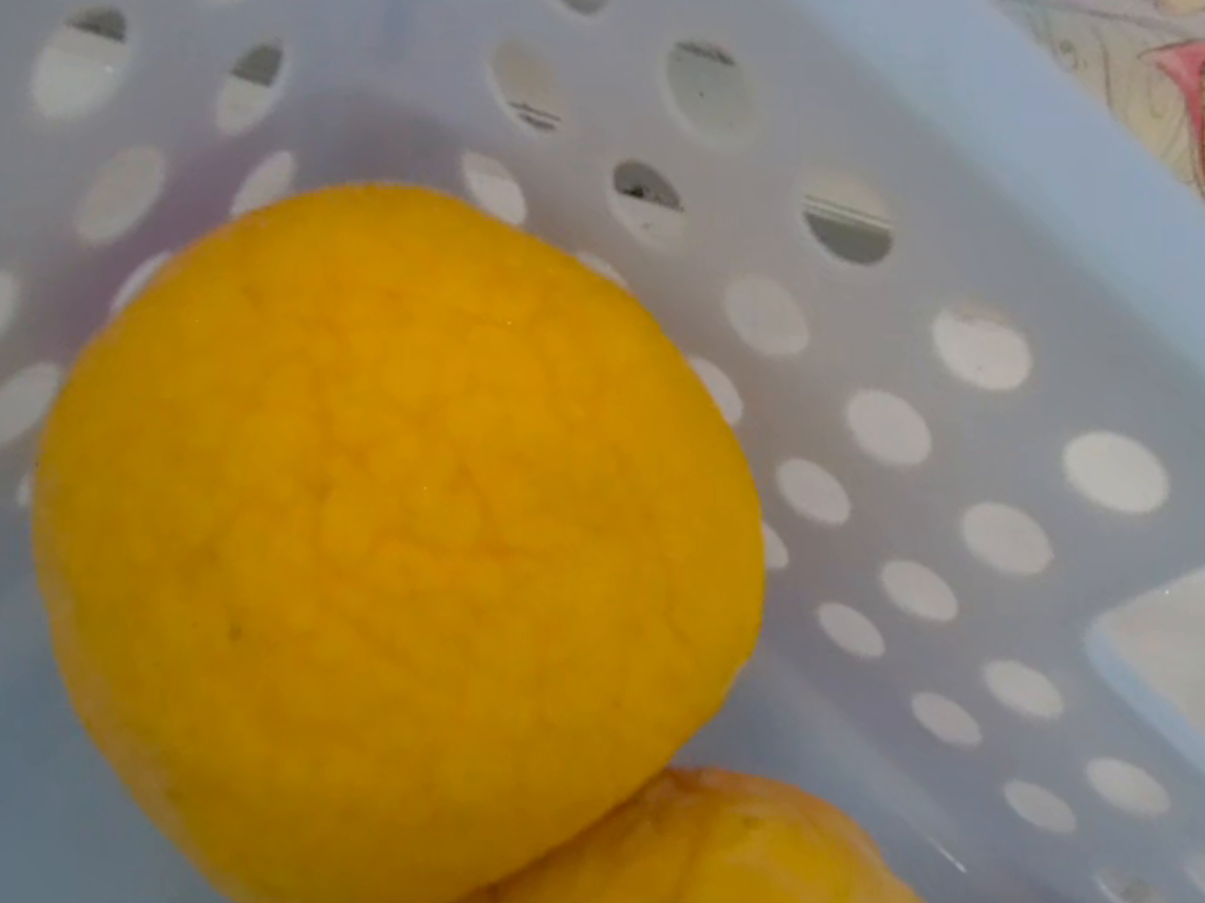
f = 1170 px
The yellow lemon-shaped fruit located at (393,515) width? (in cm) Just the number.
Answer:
5.3
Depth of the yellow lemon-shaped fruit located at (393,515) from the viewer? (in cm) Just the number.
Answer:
8.3
